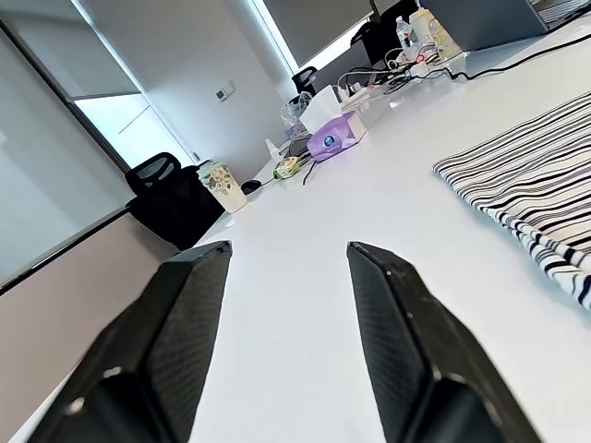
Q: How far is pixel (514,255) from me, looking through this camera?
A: ~0.18 m
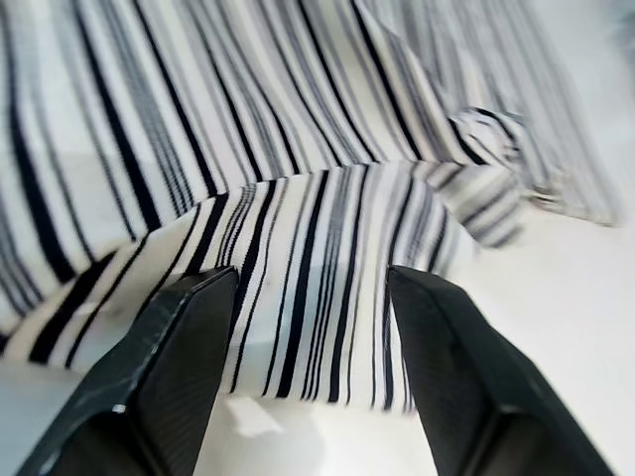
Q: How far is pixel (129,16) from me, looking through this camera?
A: ~0.09 m
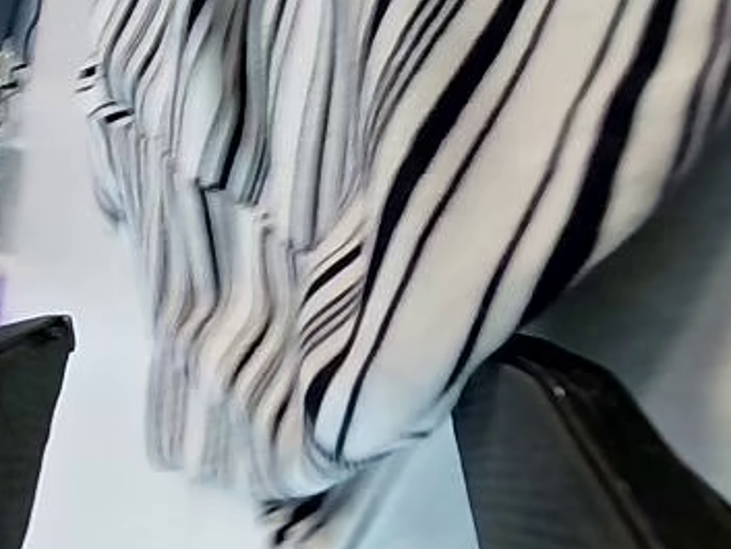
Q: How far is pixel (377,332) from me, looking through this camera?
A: ~0.09 m
